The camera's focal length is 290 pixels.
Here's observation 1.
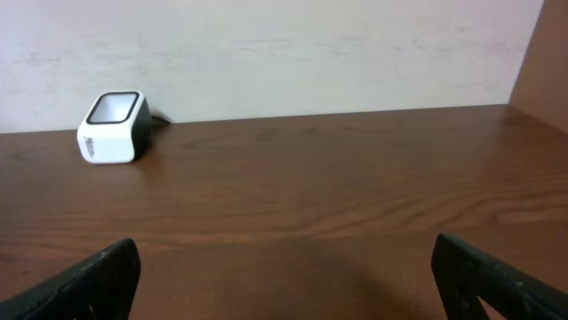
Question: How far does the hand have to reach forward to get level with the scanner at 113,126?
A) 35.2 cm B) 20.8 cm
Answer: A

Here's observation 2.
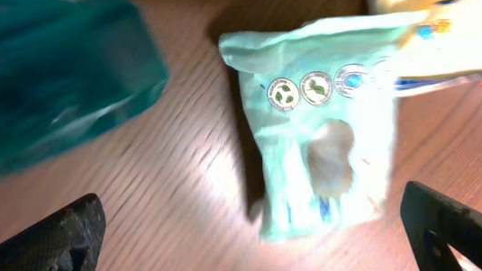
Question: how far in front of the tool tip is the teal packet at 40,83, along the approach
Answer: 1.0 cm

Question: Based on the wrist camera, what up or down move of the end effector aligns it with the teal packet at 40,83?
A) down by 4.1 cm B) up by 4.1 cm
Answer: B

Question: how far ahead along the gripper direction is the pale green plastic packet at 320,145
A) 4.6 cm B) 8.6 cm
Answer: A

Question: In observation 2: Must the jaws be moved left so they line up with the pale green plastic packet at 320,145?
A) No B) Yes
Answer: A

